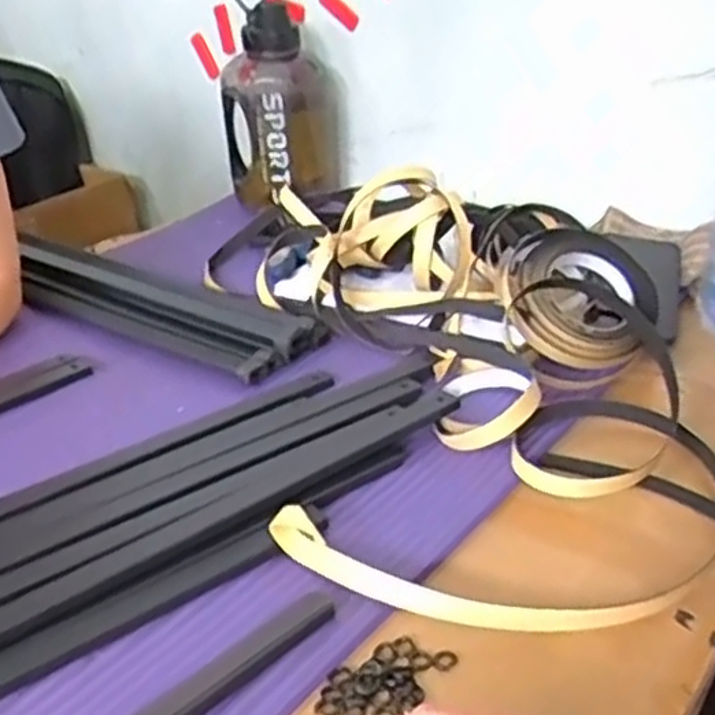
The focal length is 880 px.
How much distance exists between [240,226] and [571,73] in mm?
437

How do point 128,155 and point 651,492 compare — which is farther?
point 128,155

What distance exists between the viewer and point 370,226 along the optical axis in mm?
856

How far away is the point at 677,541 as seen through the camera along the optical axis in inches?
21.59

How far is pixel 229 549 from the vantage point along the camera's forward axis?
0.534 metres

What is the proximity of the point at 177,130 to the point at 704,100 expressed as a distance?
0.815m

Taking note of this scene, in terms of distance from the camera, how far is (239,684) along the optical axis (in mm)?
446

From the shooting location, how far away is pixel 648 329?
0.694 m

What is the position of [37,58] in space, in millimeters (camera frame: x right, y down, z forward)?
(-539, -504, 1520)

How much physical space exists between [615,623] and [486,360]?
0.936 feet

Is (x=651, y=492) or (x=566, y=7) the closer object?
(x=651, y=492)

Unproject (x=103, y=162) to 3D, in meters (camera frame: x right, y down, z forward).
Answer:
(-0.432, -0.331, 1.523)

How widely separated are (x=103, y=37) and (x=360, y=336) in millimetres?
860

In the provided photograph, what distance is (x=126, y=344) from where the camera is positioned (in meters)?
0.832

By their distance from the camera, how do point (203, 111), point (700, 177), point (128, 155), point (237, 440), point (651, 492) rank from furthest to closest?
1. point (128, 155)
2. point (203, 111)
3. point (700, 177)
4. point (237, 440)
5. point (651, 492)

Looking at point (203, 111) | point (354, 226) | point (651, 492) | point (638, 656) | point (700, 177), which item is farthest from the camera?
point (203, 111)

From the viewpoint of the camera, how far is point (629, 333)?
734mm

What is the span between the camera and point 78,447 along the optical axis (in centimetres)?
71.7

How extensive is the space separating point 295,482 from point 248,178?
2.027 feet

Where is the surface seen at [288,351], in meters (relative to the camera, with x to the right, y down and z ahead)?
(-0.061, -0.005, 0.787)

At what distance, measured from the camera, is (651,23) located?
89.0cm

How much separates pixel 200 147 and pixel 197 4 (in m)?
0.205

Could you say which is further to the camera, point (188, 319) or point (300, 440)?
point (188, 319)
